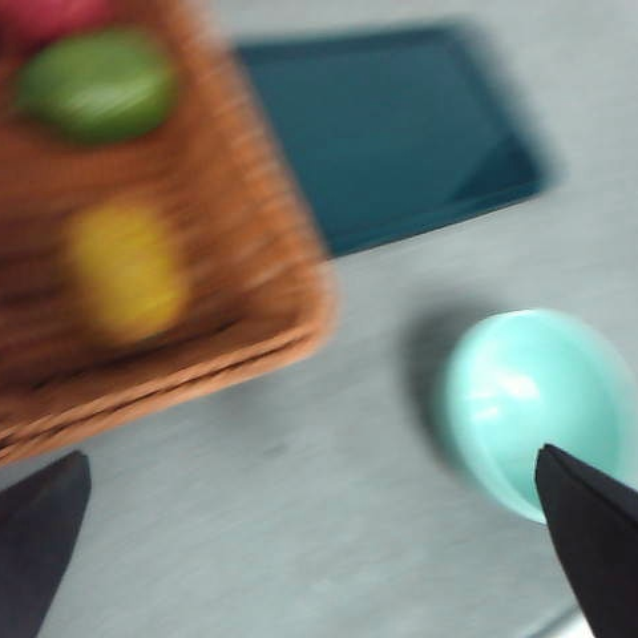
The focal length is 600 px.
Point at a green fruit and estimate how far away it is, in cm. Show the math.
Pixel: (103, 87)
Edges: (15, 104), (173, 74)
Apparent size = sqrt((173 - 15)**2 + (104 - 74)**2) = 161 px
Physical size ~ 8.1 cm
Depth = focal length * physical size / apparent size = 600 * 8.1 / 161 = 30.2 cm
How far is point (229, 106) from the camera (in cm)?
32.1
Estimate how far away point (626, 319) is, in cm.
46.2
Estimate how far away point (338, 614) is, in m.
0.32
